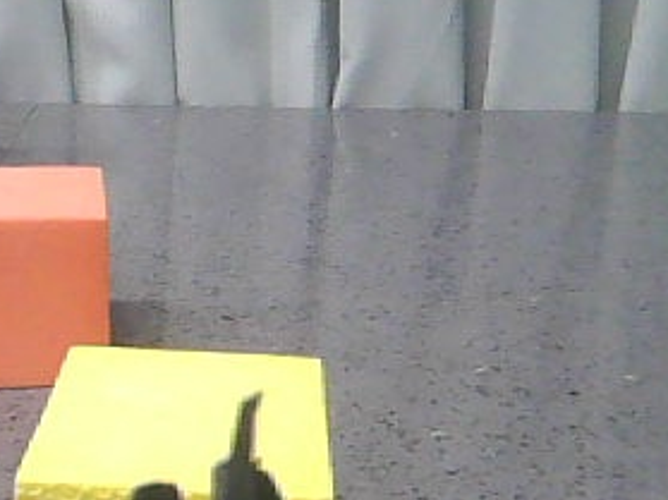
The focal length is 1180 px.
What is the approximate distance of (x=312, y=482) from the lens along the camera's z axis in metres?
0.22

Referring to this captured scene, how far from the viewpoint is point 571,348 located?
43.8 cm

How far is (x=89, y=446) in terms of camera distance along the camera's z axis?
0.23 meters

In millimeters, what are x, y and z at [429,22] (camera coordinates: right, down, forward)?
(60, -146, 771)

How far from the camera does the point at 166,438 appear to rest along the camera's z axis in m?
0.23

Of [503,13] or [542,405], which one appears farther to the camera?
[503,13]

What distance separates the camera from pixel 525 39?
78.0 centimetres

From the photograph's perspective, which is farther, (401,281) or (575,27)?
(575,27)

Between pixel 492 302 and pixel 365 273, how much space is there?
5.4cm

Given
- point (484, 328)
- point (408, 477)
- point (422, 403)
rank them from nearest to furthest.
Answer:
point (408, 477)
point (422, 403)
point (484, 328)

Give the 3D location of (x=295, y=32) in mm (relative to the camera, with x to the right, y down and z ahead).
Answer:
(-25, -142, 769)

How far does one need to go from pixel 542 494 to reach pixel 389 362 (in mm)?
90

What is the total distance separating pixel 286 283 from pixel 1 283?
0.14 metres

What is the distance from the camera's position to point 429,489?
338mm

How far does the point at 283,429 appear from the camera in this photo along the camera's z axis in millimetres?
241

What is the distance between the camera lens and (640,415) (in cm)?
39.2

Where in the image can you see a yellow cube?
[173, 474]

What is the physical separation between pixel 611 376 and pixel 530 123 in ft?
1.21
